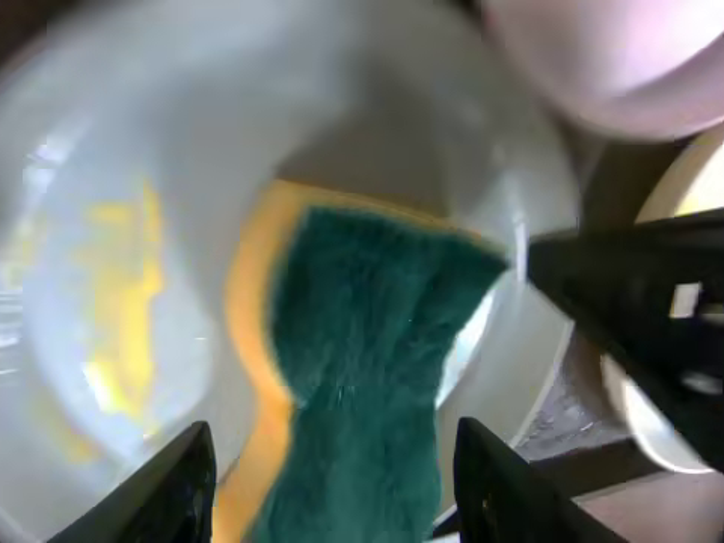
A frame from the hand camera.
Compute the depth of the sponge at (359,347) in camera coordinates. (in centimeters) 13.2
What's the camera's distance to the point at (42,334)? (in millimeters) 129
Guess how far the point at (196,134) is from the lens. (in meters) 0.131
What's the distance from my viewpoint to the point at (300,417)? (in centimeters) 13.6
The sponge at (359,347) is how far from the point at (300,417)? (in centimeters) 2.6
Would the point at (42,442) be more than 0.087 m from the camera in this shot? yes
